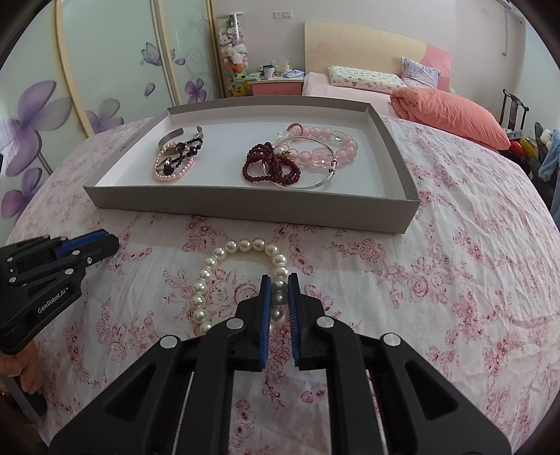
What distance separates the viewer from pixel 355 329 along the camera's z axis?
108 mm

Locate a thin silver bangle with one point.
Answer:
(315, 182)

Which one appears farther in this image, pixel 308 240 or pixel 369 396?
pixel 308 240

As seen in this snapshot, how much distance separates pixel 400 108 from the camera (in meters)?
1.025

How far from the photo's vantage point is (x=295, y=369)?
0.317 ft

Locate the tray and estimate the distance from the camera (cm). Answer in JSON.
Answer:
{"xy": [245, 203], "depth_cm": 14.6}

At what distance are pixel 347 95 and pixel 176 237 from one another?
4.927ft

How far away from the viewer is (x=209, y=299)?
125 mm

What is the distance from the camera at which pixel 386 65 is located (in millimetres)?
1412

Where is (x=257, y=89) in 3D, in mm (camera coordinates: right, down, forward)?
(-198, -1226, 1637)

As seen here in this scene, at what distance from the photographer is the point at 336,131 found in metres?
0.233

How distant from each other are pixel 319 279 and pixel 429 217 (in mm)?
117

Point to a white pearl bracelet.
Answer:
(210, 263)

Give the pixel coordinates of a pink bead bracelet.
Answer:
(326,140)

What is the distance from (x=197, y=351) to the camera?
6.7 cm

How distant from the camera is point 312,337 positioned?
73 millimetres

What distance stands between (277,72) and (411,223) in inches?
80.02

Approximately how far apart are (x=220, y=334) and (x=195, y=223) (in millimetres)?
113

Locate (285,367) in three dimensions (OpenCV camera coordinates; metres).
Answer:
(0.003, 0.075, 0.098)

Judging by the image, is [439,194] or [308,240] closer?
[308,240]
